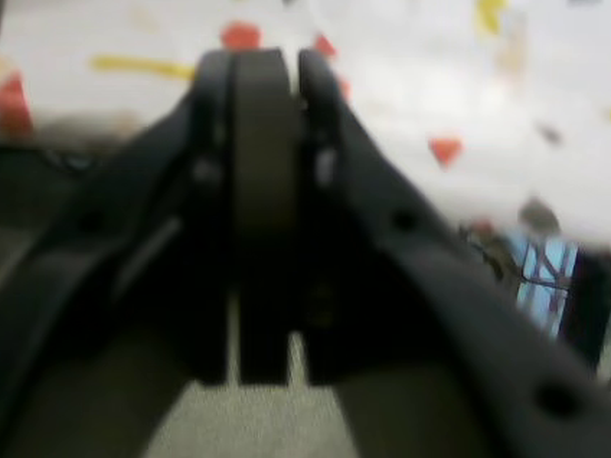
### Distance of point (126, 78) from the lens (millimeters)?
170 millimeters

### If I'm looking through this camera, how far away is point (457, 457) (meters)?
0.071 meters

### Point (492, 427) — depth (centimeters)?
6.5 centimeters

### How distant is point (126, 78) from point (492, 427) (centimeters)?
12.9 centimeters

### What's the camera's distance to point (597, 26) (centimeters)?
18.5 centimeters

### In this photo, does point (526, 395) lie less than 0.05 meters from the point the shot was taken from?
Nope

